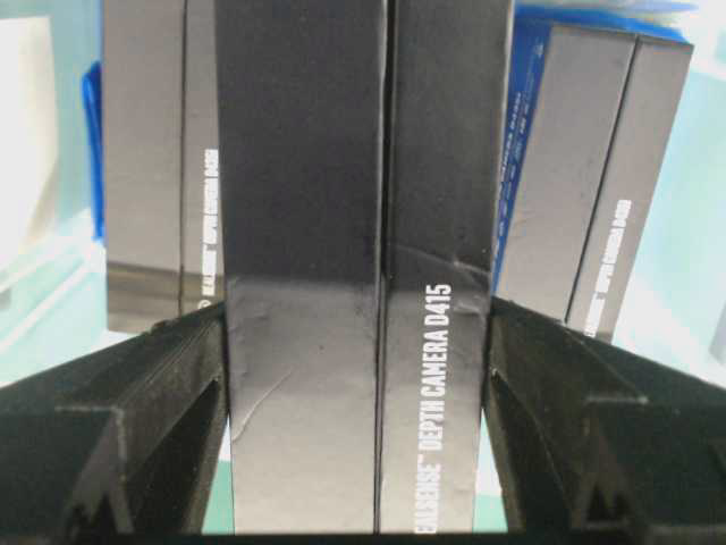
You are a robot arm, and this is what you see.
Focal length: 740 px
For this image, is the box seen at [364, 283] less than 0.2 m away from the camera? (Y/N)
Y
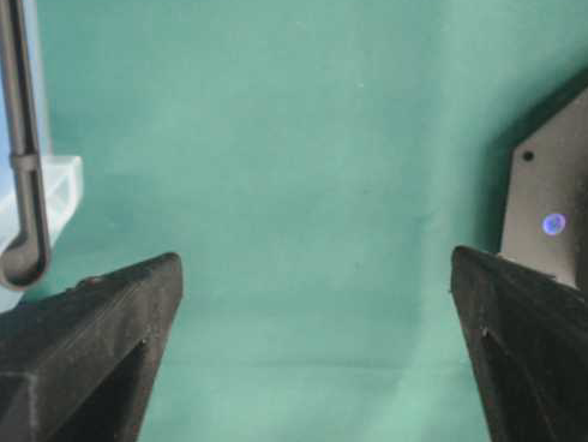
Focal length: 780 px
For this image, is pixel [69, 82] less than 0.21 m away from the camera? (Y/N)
N
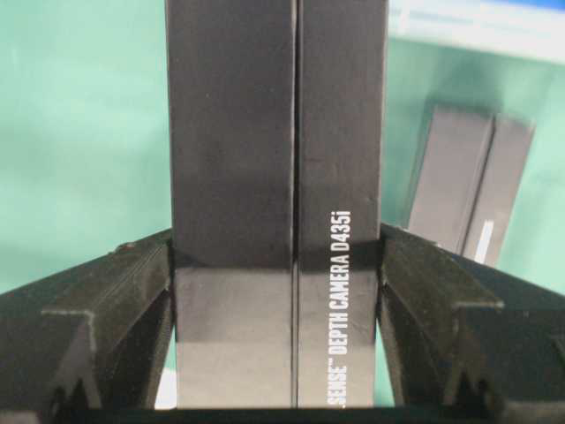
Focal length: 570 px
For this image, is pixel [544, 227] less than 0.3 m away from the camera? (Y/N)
N
